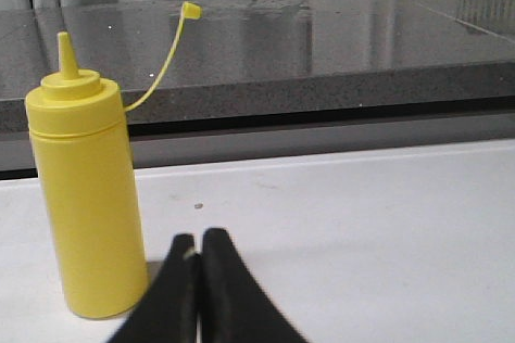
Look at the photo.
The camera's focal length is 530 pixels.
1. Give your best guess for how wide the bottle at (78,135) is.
5.9 centimeters or so.
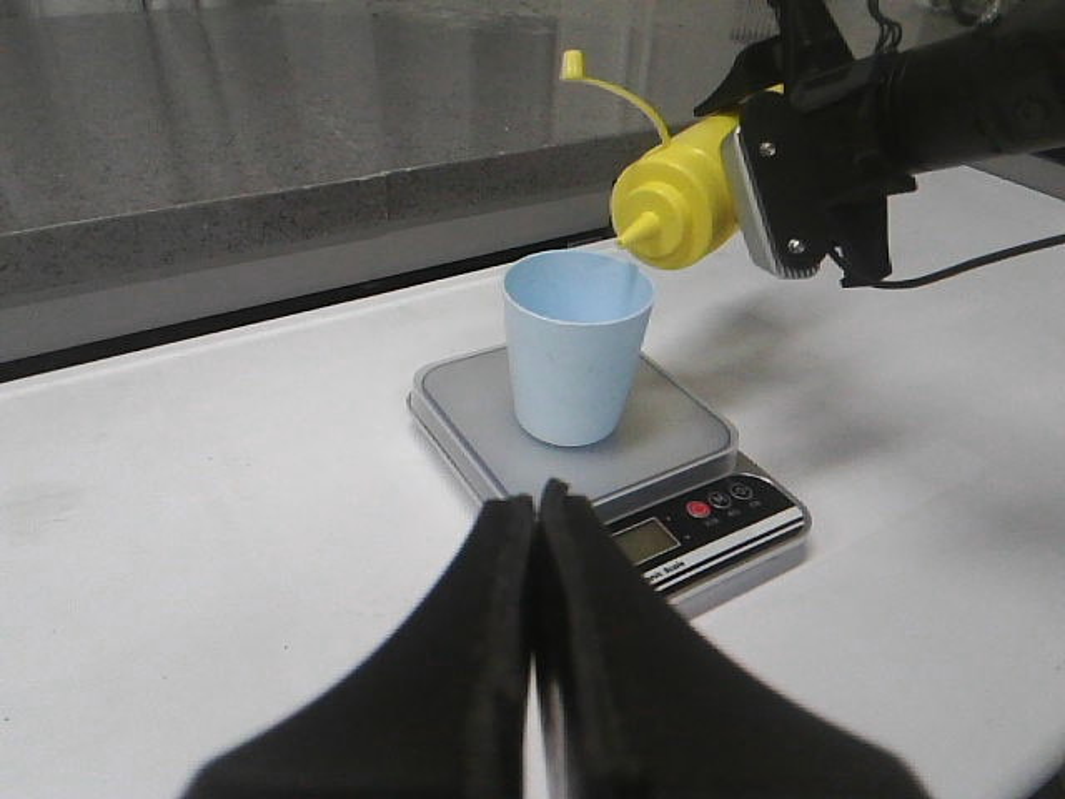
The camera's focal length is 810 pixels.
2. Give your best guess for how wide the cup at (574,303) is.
6.4 centimeters or so.
